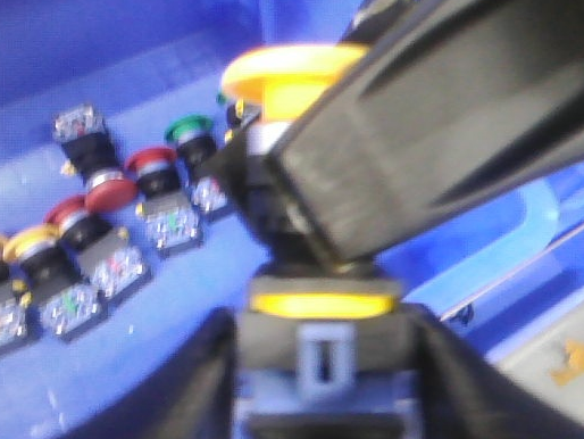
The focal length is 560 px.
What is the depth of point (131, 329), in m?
0.394
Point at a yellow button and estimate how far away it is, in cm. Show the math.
Position in the image: (322, 305)
Edge pixels: (250, 305), (394, 305)
Span in pixels = 394 - 250 = 144 px
Actual span ~ 2.6 cm
Distance = focal length * actual span / span in pixels = 560 * 2.6 / 144 = 10.1 cm
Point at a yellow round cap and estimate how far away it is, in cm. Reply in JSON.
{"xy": [286, 72], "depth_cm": 9.8}
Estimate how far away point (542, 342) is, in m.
1.244
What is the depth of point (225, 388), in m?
0.099
